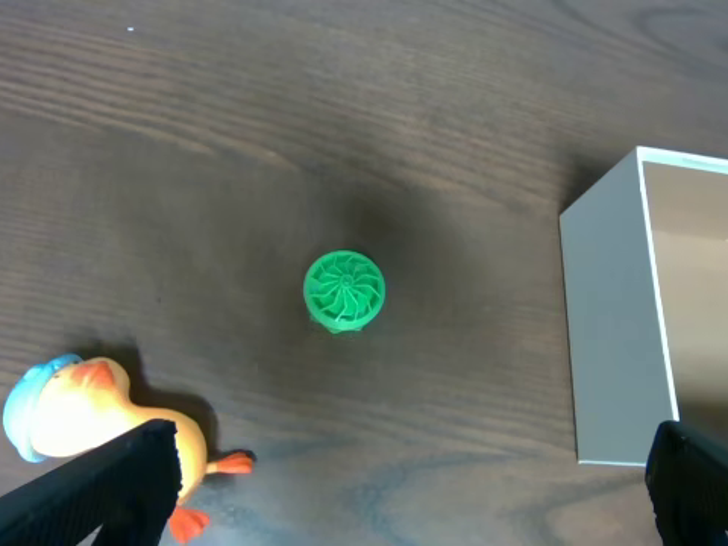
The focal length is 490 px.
**Question:** To bring the yellow duck toy at column 67, row 411 into the middle of the view after focusing on the green round toy at column 345, row 288, should I tell the operator to pan right or left?
**Answer:** left

**Question:** Which object has less sideways clearance from the picture's left border, the green round toy at column 345, row 288 or the yellow duck toy at column 67, row 411?
**Answer:** the yellow duck toy

**Question:** With y measured downward from the top of the image, whose center has the lower y number, the yellow duck toy at column 67, row 411 or the green round toy at column 345, row 288?
**Answer:** the green round toy

